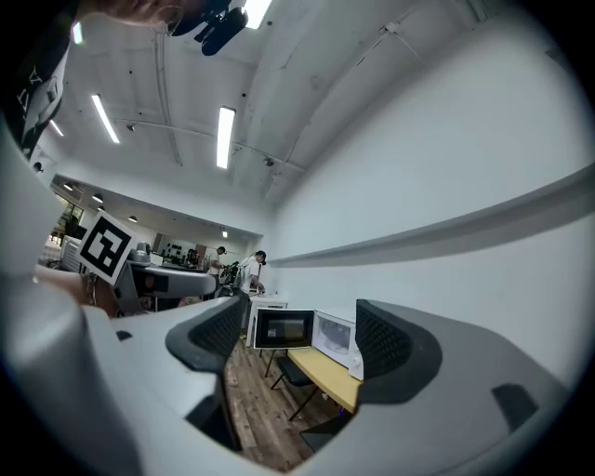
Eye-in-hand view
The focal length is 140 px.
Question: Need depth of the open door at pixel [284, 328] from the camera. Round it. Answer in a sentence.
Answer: From where the picture was taken, the open door at pixel [284, 328] is about 74 cm away.

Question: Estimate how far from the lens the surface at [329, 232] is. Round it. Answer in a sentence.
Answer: The depth of the surface at [329, 232] is 141 cm.

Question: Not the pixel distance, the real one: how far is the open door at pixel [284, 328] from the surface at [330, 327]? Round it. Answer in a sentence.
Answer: Between the open door at pixel [284, 328] and the surface at [330, 327], the distance is 34 cm.

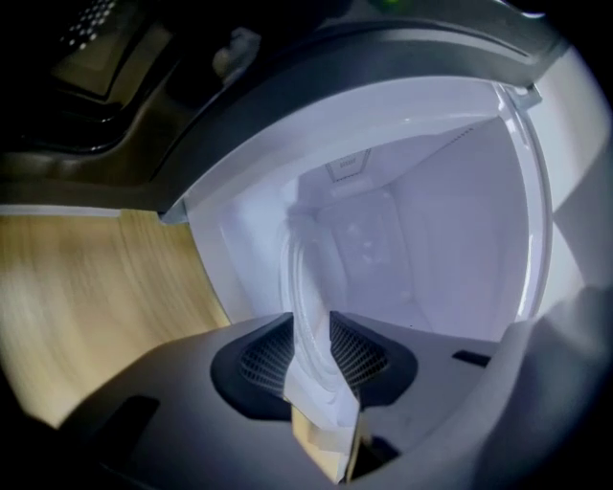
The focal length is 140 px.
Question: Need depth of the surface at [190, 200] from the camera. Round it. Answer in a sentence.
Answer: From where the picture was taken, the surface at [190, 200] is about 7 cm away.

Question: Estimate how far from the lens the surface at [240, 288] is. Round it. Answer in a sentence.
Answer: The depth of the surface at [240, 288] is 8 cm.

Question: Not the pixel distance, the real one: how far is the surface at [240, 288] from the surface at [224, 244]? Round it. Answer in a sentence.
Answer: Between the surface at [240, 288] and the surface at [224, 244], the distance is 3 cm.

